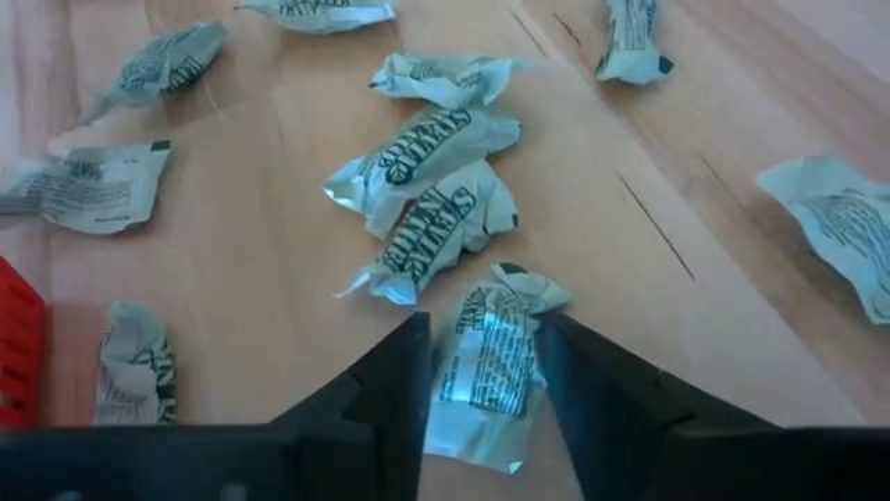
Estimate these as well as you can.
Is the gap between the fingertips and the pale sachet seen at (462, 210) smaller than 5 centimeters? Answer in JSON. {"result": true}
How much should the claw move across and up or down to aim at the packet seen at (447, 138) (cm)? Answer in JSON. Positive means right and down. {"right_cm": -1.1, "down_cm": -4.3}
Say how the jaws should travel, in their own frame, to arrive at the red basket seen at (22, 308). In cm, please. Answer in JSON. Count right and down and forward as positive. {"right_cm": -11.5, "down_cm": -0.6, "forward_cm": 0.2}
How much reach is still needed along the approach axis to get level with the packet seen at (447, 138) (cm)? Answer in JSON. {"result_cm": 3.4}
